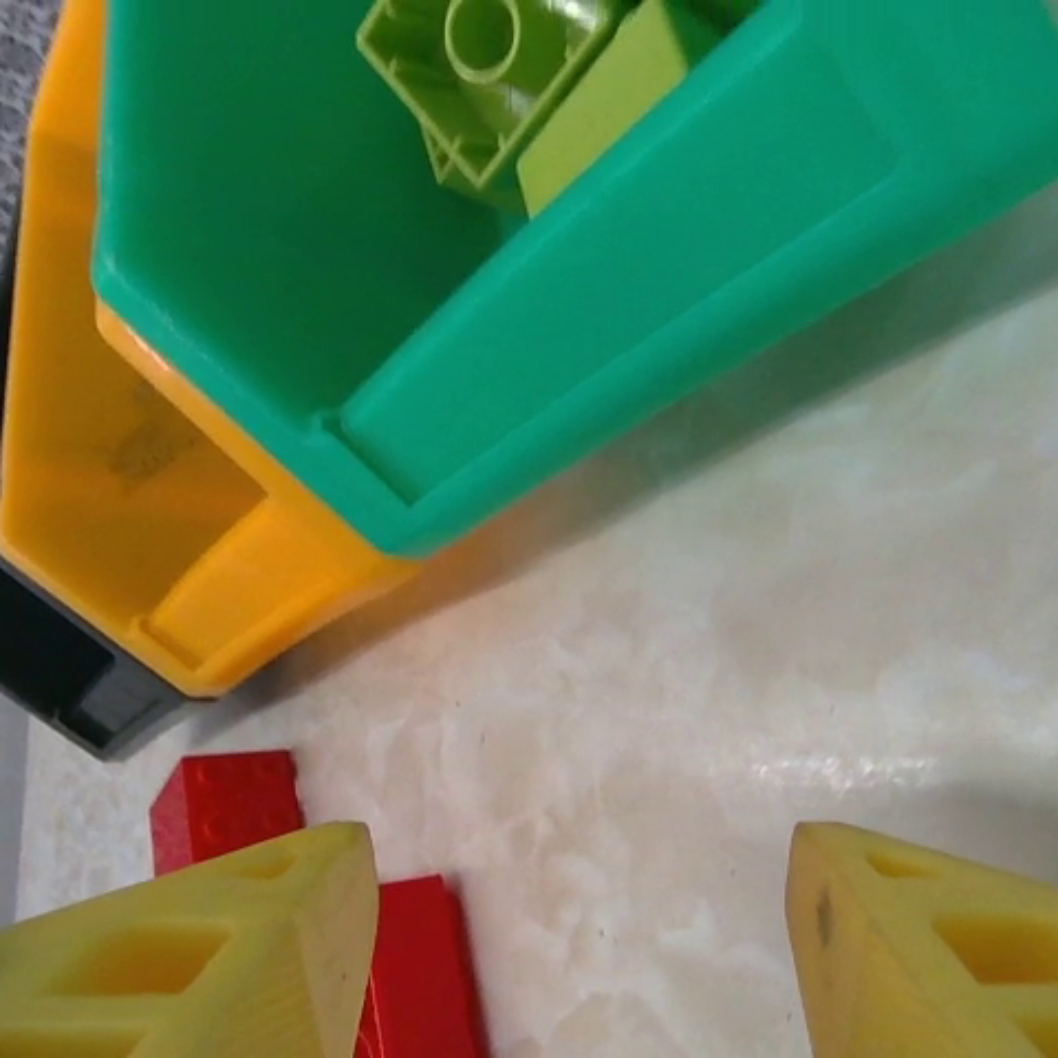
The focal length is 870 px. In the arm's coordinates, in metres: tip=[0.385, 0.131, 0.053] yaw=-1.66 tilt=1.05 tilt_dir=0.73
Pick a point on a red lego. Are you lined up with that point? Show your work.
Red lego: at (228, 803)
Going straight down, the gripper lands at: (820, 829)
Gap right in the image ≈ -0.185 m
Gap up in the image ≈ -0.012 m (measured in the arm's xy plane; from this camera angle, the point appears above the landing spot)
Image right, in the arm's axes = (cos(yaw), sin(yaw)) = (cos(-1.66), sin(-1.66)) = (-0.089, -0.996)
Image up, in the arm's axes = (-sin(yaw), cos(yaw)) = (0.996, -0.089)
Move = gap right · image right + gap up · image up = -0.185 · (-0.089, -0.996) + (-0.012) · (0.996, -0.089) = (0.005, 0.185) m
New position = tip + move = (0.385, 0.131) + (0.005, 0.185) = (0.390, 0.316) m
Distance to move = √(0.005² + 0.185²) = 0.185 m
Lined up (within 0.02 m)? 0.185 ≥ 0.02, so no
